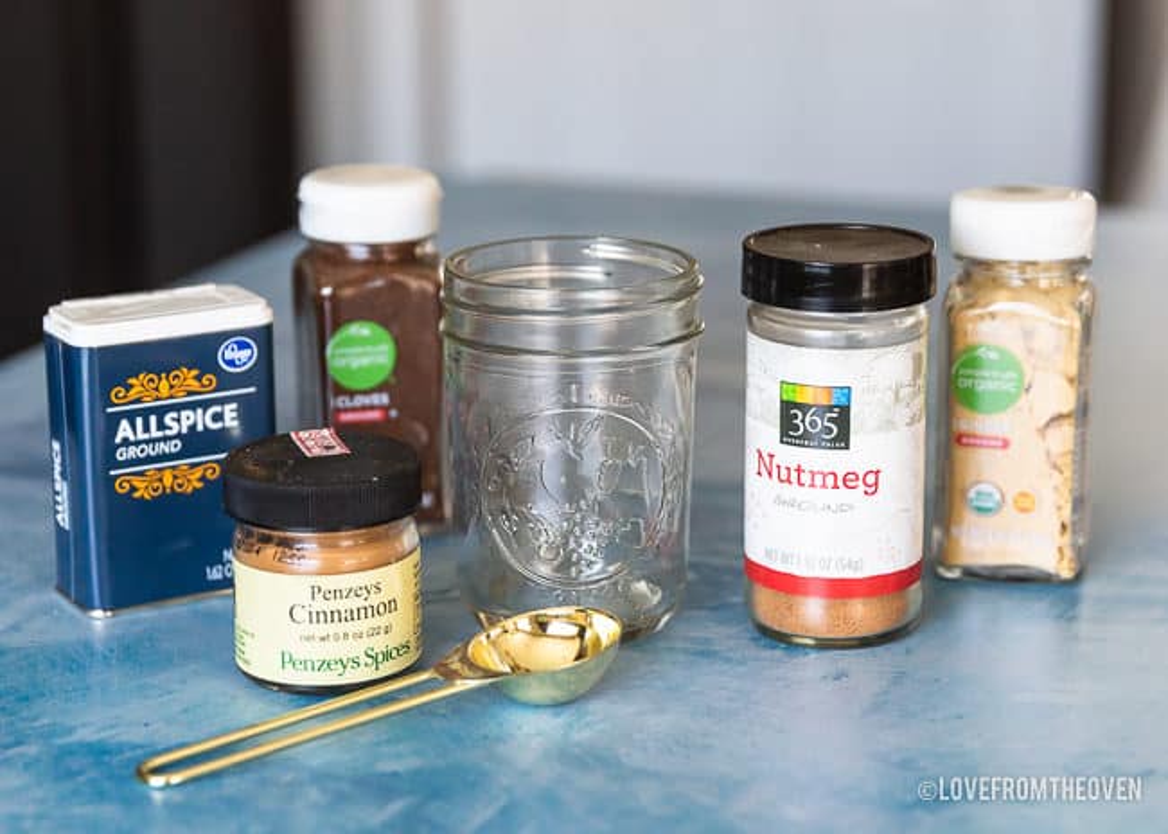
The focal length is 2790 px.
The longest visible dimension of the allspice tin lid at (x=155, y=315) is 61 mm.
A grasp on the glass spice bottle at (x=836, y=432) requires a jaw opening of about 45 mm.
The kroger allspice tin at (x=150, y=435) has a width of 58 mm.
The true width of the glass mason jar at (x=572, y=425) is 63 mm.
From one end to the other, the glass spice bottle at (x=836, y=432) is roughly 106 mm.
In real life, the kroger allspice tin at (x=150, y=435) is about 88 mm long.
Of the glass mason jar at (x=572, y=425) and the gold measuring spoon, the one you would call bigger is the gold measuring spoon.
